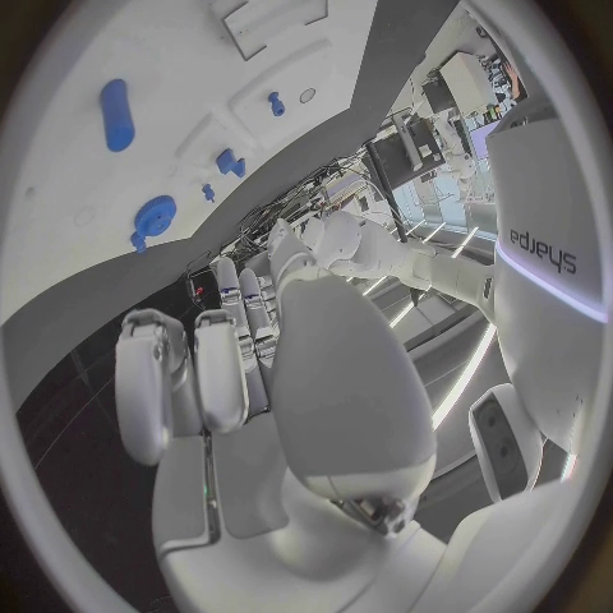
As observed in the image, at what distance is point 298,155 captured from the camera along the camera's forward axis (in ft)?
1.066

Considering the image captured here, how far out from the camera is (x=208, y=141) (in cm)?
13.6

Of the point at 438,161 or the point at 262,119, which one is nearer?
the point at 262,119

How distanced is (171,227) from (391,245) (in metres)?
0.465

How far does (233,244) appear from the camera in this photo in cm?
73.9

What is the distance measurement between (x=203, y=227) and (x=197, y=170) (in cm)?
22.2

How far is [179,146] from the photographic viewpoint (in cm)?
11.5

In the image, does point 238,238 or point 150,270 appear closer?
point 150,270

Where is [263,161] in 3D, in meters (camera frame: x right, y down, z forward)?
(-0.066, -0.204, 0.260)

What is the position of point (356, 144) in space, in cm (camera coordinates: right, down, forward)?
(17.7, -40.8, 43.8)

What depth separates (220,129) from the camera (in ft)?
0.434

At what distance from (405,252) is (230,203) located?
0.456 metres

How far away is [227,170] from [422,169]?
1.356 metres

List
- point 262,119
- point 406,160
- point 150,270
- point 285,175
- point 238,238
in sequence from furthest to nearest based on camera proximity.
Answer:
point 406,160
point 238,238
point 285,175
point 150,270
point 262,119

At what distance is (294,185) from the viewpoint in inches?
21.03

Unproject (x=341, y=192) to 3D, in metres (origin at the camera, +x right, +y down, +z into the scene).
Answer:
(0.212, -0.477, 0.816)

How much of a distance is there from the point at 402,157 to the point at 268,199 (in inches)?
42.90

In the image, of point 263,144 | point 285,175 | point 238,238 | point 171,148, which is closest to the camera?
point 171,148

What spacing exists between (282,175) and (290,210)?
0.821ft

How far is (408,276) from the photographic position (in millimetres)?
438

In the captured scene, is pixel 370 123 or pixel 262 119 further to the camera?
pixel 370 123

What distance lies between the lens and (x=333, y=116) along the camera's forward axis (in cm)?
23.3

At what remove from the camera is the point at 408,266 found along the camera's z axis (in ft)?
1.389
